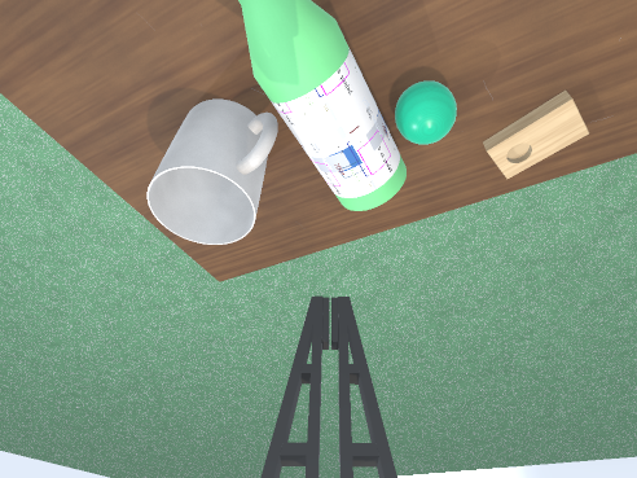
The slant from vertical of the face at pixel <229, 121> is 1°.
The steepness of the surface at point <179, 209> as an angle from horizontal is 90°.
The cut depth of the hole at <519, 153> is 0.6 centimetres.
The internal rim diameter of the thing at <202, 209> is 6.9 centimetres.
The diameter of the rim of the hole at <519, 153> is 1.9 centimetres.
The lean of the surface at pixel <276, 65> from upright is 61°.
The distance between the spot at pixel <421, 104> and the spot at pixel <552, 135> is 11.7 centimetres.
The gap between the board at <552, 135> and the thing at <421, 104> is 4.7 centimetres.
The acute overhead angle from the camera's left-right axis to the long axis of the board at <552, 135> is 45°.
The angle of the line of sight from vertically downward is 47°.
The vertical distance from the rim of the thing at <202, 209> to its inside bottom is 8.3 centimetres.
